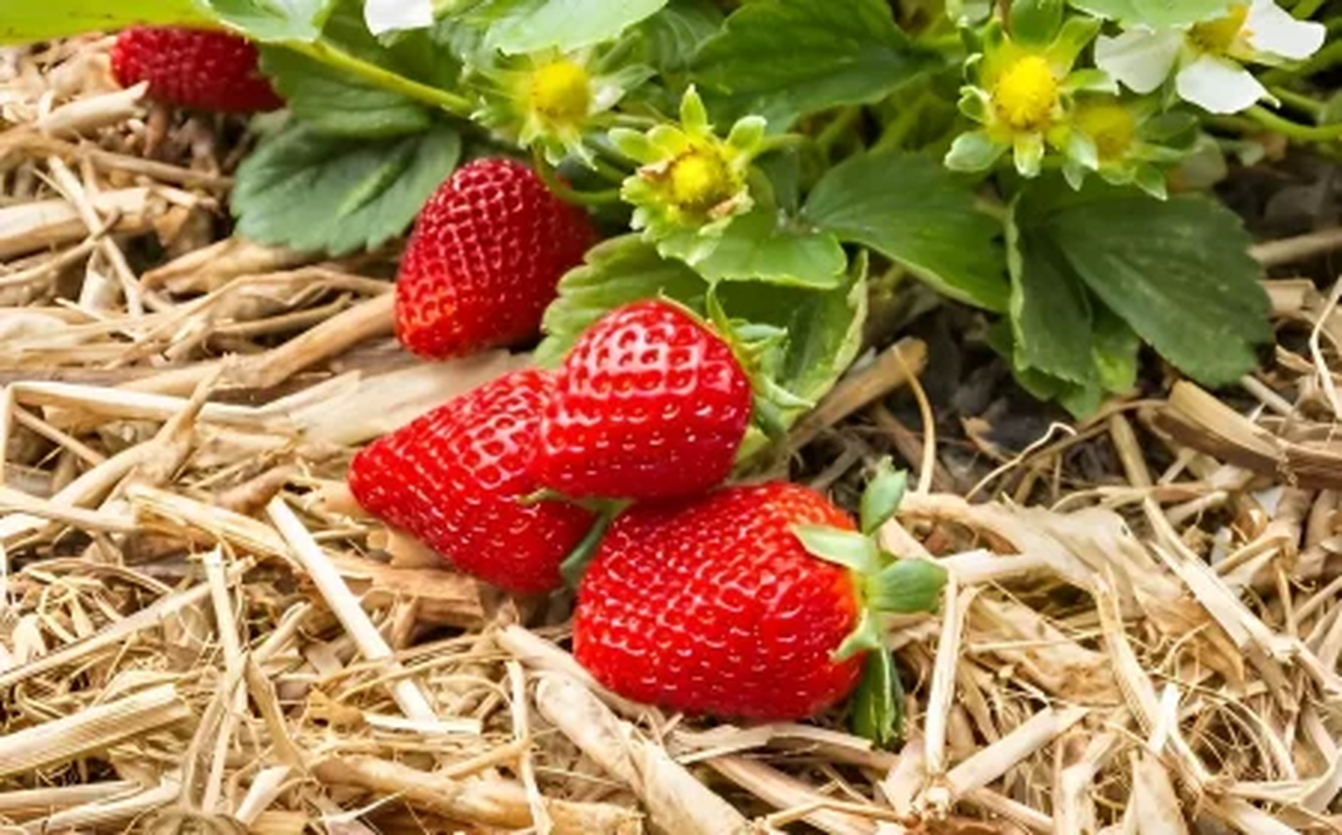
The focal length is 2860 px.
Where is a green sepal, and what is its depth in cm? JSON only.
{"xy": [878, 702], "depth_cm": 37.8}
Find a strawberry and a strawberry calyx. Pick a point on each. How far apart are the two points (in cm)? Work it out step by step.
Strawberry: at (750, 606), depth ≈ 36.7 cm
Strawberry calyx: at (875, 597), depth ≈ 37.4 cm
Offset across the image ≈ 1.7 cm
Depth offset = 37.4 - 36.7 = 0.7 cm
Distance = √(offset across the image² + depth offset²) = √(1.7² + 0.7²) = 1.8 cm
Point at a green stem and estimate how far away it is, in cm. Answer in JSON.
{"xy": [386, 79], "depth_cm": 43.9}
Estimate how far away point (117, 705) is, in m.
0.366
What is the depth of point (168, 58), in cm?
47.8
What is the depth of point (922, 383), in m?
0.449
